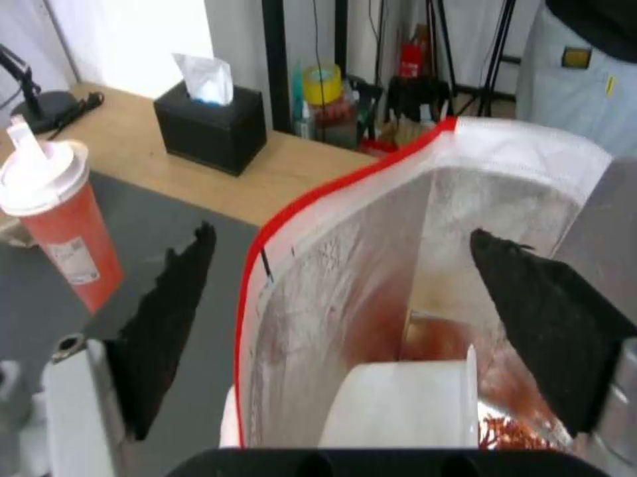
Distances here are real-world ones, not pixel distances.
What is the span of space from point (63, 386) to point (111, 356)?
0.033ft

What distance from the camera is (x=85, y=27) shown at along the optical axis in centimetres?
87.7

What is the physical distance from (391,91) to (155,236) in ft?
5.941

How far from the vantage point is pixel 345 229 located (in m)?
0.204

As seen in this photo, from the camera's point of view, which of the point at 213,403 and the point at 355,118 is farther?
the point at 355,118

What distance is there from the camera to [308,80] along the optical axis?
965 mm

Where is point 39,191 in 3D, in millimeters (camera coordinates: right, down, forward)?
(-313, -39, 355)

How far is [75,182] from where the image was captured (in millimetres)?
375

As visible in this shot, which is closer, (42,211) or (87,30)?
(42,211)

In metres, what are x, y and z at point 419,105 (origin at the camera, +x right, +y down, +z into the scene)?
(0.625, -0.635, 2.030)

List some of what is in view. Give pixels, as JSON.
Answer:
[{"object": "white round bowl", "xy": [405, 411]}]

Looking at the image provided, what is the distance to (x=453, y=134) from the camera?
0.709 feet

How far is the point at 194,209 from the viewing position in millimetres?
627

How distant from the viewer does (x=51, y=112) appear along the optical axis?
796 mm

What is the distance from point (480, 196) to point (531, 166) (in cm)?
3.3

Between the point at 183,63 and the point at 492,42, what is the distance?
2601 millimetres

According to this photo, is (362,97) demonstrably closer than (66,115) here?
No

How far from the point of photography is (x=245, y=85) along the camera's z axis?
2.920 ft
